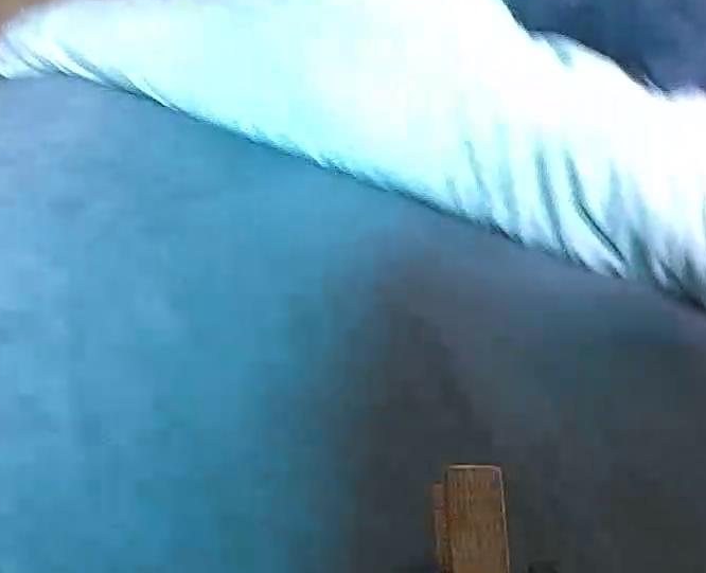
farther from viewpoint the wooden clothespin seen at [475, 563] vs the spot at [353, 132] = the spot at [353, 132]
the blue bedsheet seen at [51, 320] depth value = 39.5 centimetres
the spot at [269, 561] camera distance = 25.0 centimetres
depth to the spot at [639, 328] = 35.9 centimetres
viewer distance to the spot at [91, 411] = 32.8 centimetres
